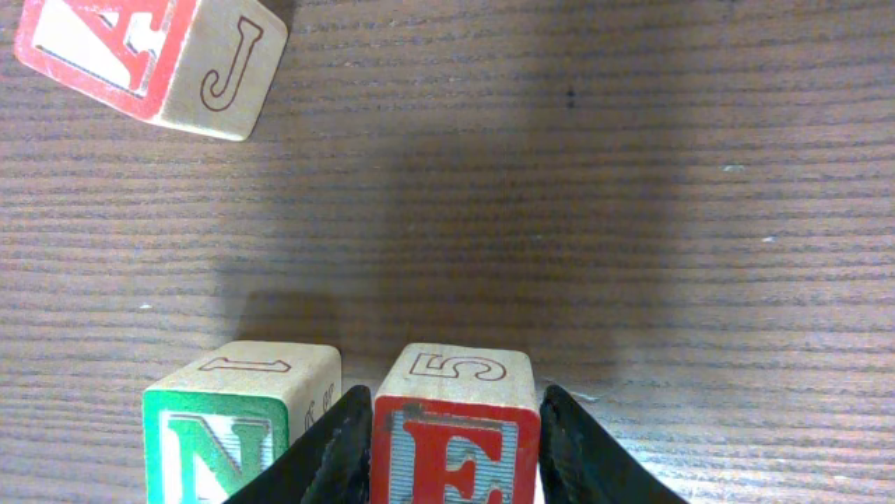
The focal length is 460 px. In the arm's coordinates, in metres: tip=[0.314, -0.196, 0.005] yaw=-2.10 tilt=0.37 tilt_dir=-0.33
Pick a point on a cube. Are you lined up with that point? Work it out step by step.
Cube: at (133, 58)
Spot straight below the gripper: (446, 413)
Offset right in the image ≈ -0.053 m
Offset up in the image ≈ 0.069 m
Image right, in the arm's axes = (cos(yaw), sin(yaw)) = (cos(-2.10), sin(-2.10)) = (-0.505, -0.863)
Image up, in the arm's axes = (-sin(yaw), cos(yaw)) = (0.863, -0.505)
Move = offset right × image right + offset up × image up = -0.053 × (-0.505, -0.863) + 0.069 × (0.863, -0.505) = (0.086, 0.011) m
New position = tip + move = (0.314, -0.196) + (0.086, 0.011) = (0.400, -0.185) m
Distance to move = √(0.086² + 0.011²) = 0.087 m
Lined up (within 0.02 m)? 0.087 ≥ 0.02, so no
